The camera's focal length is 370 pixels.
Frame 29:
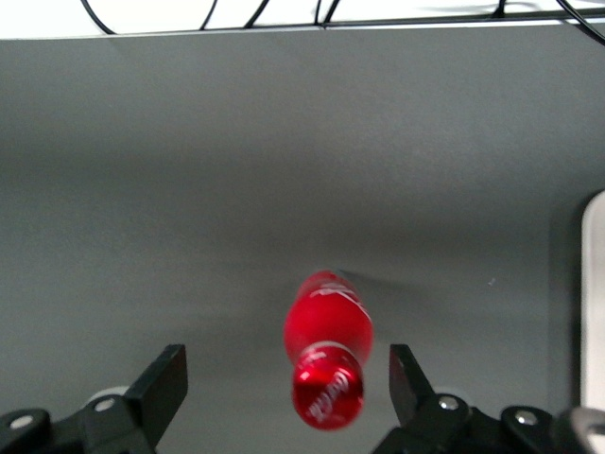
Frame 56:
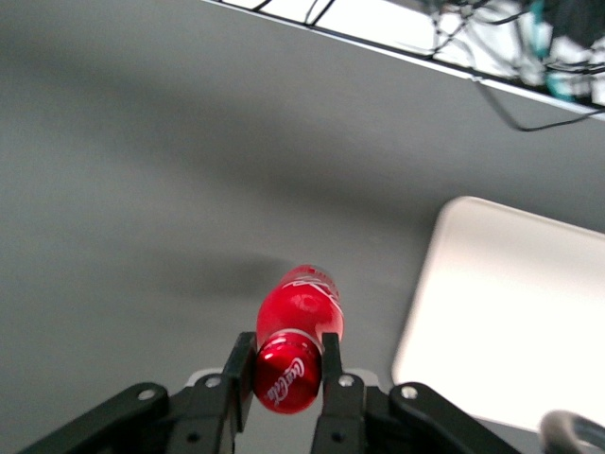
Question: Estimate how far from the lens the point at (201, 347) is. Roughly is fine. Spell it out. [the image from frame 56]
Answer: Forty-four centimetres.

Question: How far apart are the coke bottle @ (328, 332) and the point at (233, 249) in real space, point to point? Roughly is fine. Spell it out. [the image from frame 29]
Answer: Seventeen centimetres.

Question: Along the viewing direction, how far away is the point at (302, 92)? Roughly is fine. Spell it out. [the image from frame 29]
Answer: Thirty-one centimetres.

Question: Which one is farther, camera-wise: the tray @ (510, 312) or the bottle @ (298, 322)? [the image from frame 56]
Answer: The tray.

